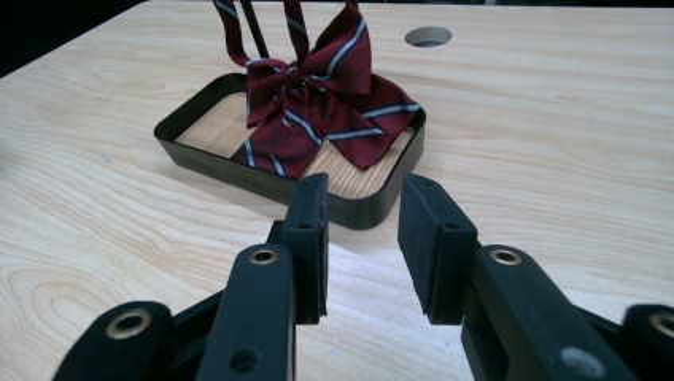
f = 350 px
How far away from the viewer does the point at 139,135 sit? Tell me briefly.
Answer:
327 millimetres or so.
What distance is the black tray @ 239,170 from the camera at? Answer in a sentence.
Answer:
It's roughly 234 millimetres from the lens.
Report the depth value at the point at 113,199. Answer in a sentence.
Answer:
Its depth is about 271 millimetres.
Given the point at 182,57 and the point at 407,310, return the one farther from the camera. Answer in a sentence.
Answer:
That would be the point at 182,57.
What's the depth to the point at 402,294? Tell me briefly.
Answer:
Roughly 184 millimetres.
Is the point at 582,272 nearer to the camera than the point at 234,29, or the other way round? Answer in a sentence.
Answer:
The point at 582,272 is nearer the lens.
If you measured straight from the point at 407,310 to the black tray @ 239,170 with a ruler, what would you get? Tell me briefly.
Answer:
About 139 millimetres, straight-line.
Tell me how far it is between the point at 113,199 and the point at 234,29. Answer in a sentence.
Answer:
My estimate is 162 millimetres.
